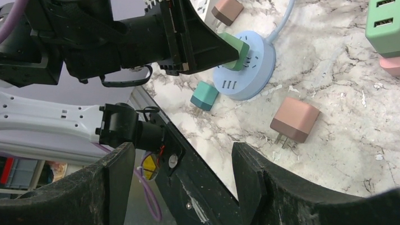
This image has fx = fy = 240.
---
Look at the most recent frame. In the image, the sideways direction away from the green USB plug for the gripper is left.
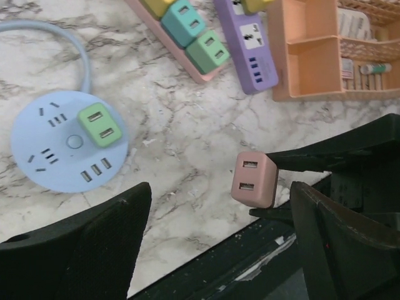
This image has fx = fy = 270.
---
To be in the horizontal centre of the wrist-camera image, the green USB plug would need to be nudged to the right.
